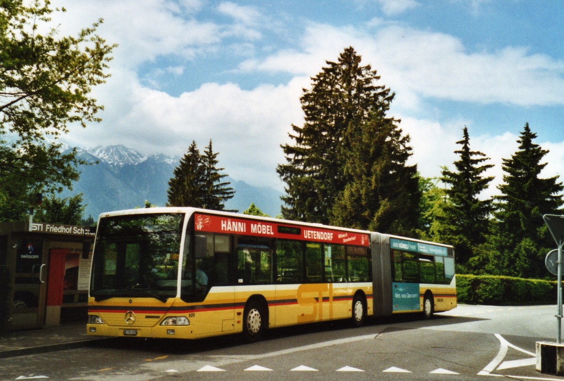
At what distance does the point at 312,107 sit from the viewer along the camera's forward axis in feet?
174

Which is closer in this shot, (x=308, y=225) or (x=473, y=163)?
(x=308, y=225)

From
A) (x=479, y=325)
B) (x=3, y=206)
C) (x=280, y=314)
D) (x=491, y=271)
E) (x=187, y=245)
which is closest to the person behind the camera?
(x=187, y=245)

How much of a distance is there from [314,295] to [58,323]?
702cm

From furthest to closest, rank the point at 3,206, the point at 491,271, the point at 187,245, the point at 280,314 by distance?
the point at 491,271
the point at 3,206
the point at 280,314
the point at 187,245

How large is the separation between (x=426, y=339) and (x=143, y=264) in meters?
7.24

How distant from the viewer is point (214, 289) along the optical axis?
1186 centimetres

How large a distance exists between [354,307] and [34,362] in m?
10.3

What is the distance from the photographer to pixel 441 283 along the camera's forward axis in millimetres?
22984

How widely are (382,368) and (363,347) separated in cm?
266

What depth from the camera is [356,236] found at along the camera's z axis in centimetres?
1844

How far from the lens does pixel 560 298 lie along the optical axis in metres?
9.57

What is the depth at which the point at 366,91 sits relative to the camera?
5212cm

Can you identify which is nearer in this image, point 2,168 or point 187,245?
point 187,245

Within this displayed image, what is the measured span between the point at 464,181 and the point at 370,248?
120 ft

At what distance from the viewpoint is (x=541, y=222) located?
51.6 metres

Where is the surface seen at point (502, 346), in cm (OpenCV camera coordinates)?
(510, 362, 1298)

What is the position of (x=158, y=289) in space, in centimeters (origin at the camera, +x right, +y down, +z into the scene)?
(-248, 199, 1124)

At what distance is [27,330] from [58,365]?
17.2 ft

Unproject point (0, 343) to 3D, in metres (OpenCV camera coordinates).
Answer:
(-5.72, 3.12, 11.41)

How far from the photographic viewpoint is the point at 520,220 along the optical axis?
51688mm

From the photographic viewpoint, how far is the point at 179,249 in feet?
37.0

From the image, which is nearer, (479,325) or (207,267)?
(207,267)
